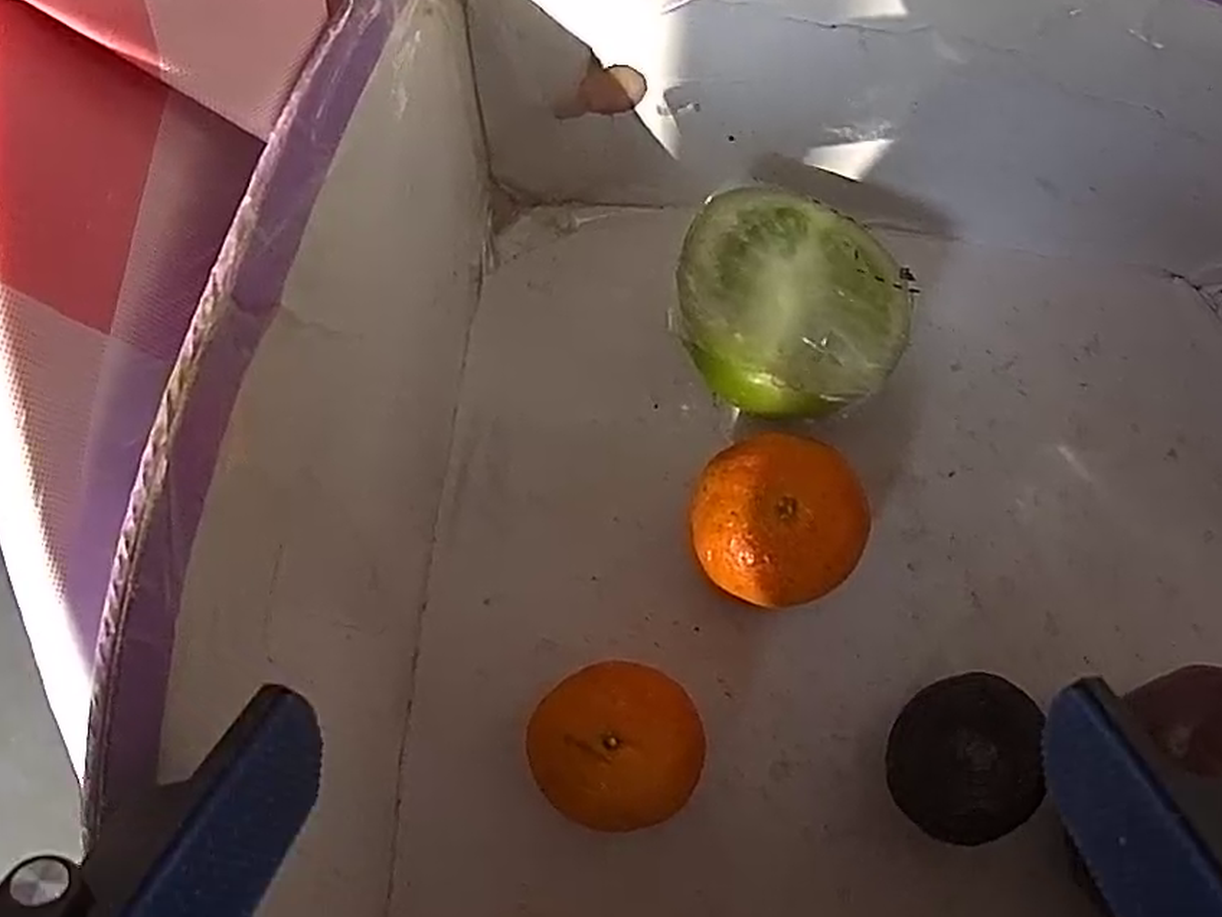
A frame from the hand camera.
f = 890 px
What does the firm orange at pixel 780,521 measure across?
41 mm
